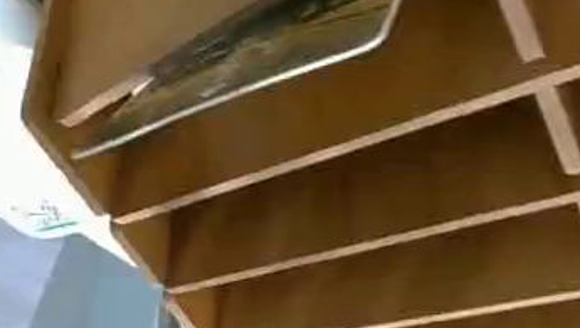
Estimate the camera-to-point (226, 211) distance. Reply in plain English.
That's 192 mm.
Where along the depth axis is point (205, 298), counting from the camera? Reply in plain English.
Roughly 204 mm from the viewpoint.
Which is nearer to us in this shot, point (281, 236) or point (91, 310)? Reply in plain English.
It's point (281, 236).
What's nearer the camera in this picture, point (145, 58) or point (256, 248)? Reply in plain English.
That's point (145, 58).
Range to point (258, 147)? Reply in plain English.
I'd say 164 mm.
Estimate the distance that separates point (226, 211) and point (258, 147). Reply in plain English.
Just about 33 mm.
